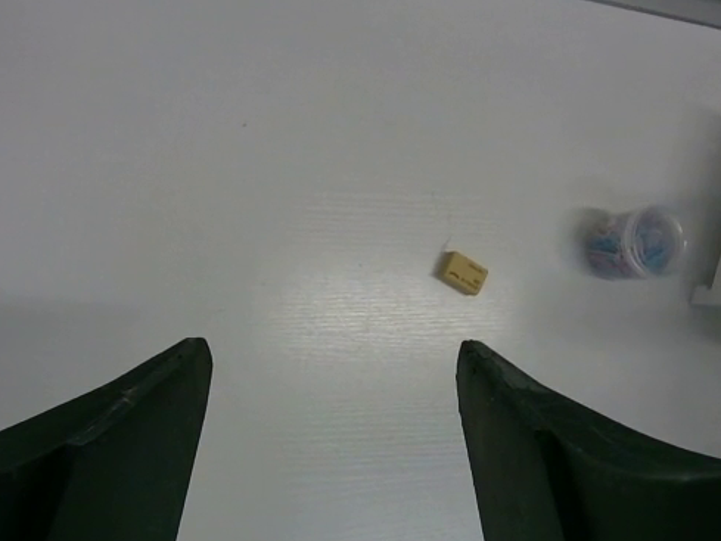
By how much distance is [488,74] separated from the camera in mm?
465

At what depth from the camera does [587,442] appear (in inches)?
3.19

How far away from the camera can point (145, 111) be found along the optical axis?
0.377m

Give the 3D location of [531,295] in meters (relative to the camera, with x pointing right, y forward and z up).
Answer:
(0.138, 0.468, -0.020)

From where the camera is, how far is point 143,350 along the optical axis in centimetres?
36.9

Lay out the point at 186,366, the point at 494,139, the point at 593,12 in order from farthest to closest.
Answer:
the point at 593,12
the point at 494,139
the point at 186,366

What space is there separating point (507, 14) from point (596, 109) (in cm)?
11.2

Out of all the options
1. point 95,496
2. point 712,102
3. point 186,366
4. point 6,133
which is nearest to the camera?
point 95,496

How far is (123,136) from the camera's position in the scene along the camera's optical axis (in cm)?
37.2

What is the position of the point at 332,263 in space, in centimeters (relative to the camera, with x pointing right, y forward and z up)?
(-2.0, 41.4, 0.5)

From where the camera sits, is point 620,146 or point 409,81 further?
point 620,146

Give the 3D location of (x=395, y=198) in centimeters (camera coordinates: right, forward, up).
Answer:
(2.6, 43.3, 5.4)

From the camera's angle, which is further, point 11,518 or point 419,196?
point 419,196

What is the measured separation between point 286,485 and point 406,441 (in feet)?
0.306

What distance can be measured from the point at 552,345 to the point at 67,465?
1.456 ft

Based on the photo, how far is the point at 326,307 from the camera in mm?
411

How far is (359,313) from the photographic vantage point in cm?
41.9

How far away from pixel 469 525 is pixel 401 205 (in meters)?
0.252

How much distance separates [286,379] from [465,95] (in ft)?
0.848

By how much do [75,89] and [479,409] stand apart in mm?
348

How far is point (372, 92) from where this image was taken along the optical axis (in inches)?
16.95

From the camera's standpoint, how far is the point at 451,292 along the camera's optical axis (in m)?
0.444
